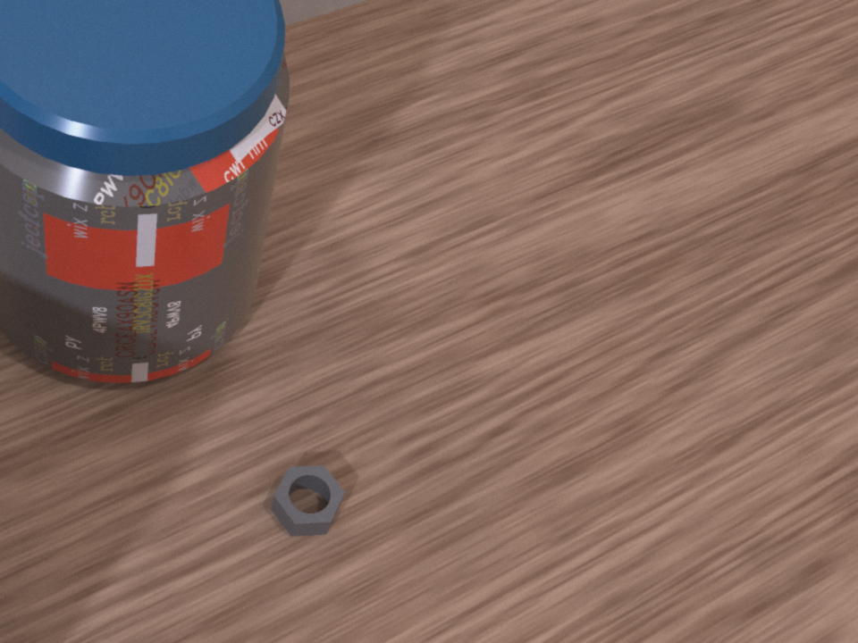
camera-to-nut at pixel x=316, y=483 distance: 36.9 centimetres.
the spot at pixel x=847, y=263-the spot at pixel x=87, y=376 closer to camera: The spot at pixel x=87, y=376.
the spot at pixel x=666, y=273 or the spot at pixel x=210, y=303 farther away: The spot at pixel x=666, y=273.
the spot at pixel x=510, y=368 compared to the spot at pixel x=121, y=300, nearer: The spot at pixel x=121, y=300.
